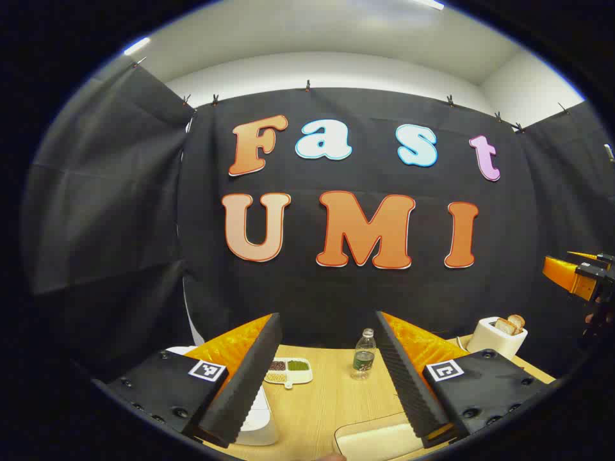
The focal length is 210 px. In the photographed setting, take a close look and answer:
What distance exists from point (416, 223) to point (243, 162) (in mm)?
801

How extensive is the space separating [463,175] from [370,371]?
919 mm

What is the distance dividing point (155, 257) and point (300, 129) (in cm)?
92.8

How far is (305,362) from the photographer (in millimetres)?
584

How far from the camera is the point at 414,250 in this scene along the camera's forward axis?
0.680 meters

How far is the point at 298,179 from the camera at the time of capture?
2.646 feet

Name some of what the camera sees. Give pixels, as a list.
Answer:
- pale tray (374, 438)
- wooden table (326, 397)
- small water bottle (364, 354)
- white rice cooker (256, 416)

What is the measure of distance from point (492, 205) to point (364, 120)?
2.398 ft

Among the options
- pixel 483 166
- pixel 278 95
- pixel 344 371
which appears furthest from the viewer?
pixel 278 95

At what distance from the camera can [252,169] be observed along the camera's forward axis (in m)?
0.859

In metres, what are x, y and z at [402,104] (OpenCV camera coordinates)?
(0.433, -0.687, 0.720)

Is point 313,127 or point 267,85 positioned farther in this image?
point 267,85

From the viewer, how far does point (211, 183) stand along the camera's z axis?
920mm

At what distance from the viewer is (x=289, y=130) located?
835 millimetres

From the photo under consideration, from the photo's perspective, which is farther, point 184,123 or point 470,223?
point 184,123

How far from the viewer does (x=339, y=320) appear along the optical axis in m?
0.754

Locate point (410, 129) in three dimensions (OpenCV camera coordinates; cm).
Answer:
(42.9, -49.8, 69.8)

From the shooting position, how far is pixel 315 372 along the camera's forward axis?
0.527 metres
